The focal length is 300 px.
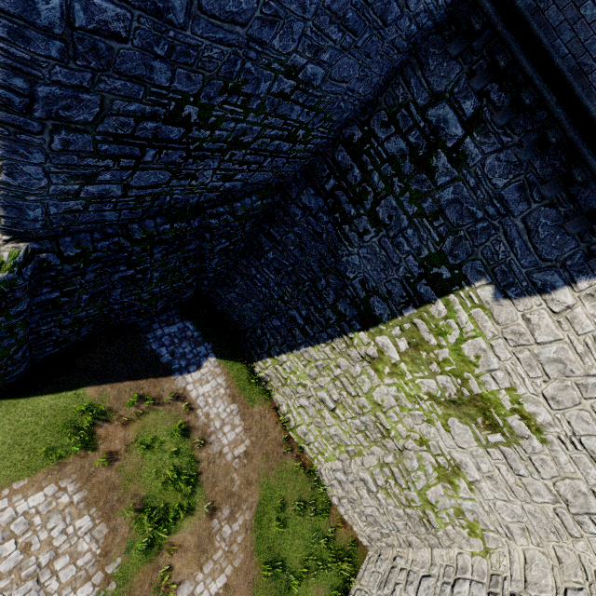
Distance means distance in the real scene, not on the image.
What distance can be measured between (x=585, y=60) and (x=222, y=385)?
13.7 m

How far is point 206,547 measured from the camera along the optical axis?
32.7 feet

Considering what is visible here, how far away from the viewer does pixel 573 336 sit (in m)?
7.54

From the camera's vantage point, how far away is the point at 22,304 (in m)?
6.69

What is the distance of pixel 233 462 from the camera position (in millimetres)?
11516

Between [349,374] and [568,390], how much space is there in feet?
21.1

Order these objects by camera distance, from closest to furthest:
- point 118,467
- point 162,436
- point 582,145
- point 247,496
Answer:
point 582,145, point 118,467, point 162,436, point 247,496

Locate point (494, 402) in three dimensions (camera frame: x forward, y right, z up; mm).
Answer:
(9188, 6044, -3230)

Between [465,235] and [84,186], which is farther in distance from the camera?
[465,235]

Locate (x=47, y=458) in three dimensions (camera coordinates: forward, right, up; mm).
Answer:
(8641, -7277, -4658)

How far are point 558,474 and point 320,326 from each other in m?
8.43

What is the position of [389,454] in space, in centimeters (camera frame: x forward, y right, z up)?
(1181, 364, -622)

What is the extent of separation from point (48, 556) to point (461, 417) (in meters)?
12.6

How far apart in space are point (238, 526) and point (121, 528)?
3878mm

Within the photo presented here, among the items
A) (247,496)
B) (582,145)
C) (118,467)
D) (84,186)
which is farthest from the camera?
(247,496)

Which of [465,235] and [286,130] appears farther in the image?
[465,235]

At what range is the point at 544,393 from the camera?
27.2 feet

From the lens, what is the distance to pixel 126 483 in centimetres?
952

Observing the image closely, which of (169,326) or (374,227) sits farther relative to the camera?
(169,326)

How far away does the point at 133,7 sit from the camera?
11.8ft

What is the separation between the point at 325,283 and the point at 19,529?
11.2 meters

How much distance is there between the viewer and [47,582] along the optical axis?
7.71 m

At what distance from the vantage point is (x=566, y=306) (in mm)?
7430
